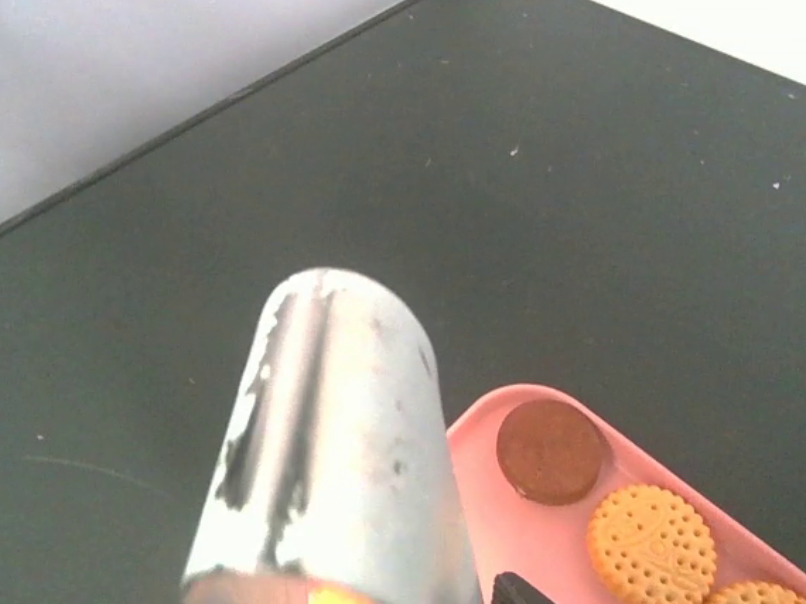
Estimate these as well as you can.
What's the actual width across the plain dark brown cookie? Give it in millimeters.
43
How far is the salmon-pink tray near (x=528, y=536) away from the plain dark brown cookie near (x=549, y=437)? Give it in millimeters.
42
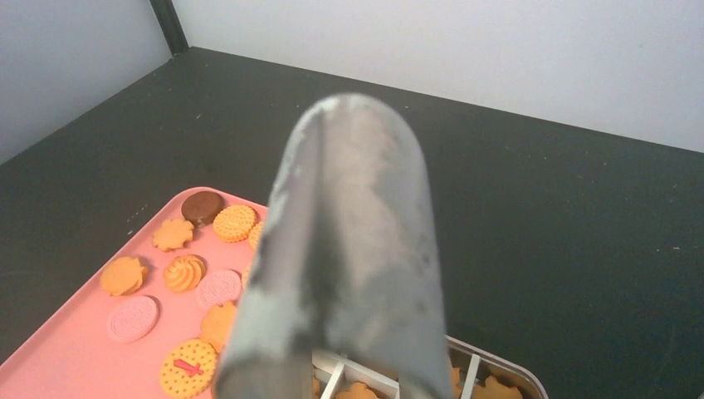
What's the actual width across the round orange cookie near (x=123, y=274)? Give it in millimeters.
44
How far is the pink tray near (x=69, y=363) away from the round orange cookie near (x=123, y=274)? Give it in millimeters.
84
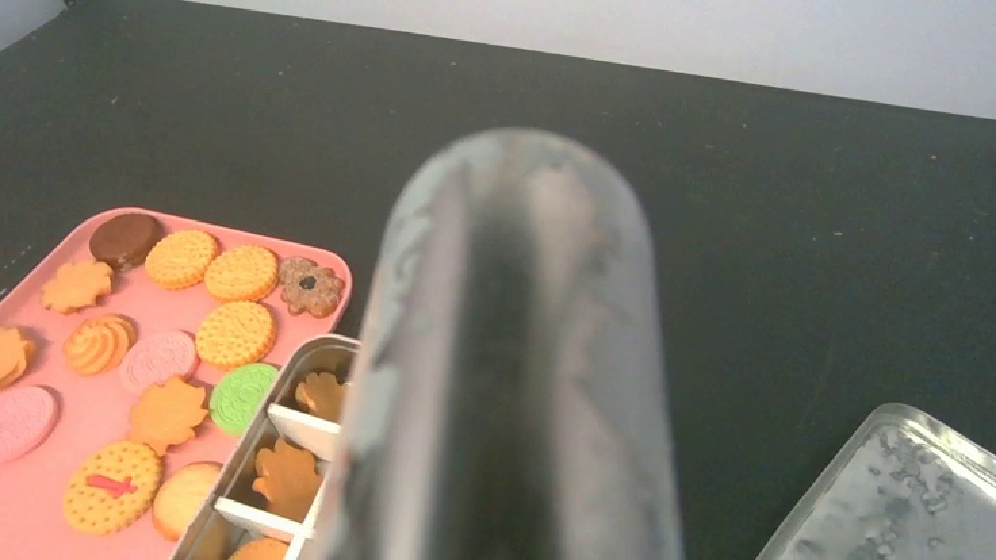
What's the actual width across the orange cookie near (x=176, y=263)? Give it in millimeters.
46
